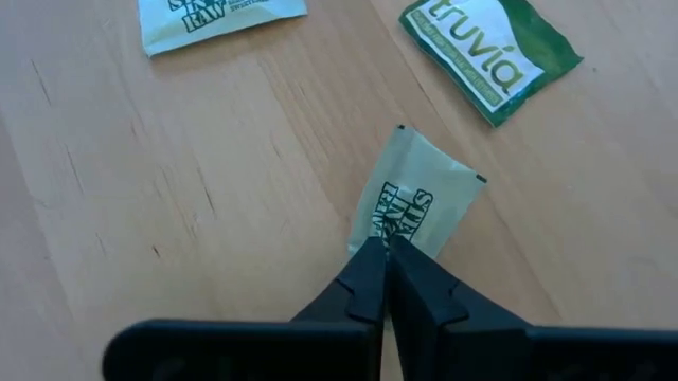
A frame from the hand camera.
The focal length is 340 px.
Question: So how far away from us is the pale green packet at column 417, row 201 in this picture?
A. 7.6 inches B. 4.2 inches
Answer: B

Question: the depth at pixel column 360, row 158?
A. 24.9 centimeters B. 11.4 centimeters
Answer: B

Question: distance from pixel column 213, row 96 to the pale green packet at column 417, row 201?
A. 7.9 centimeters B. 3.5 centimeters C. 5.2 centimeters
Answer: A

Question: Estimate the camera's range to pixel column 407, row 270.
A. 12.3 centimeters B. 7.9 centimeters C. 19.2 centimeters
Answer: B

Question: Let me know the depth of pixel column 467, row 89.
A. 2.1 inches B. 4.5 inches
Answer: B

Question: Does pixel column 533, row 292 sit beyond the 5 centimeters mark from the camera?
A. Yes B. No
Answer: A

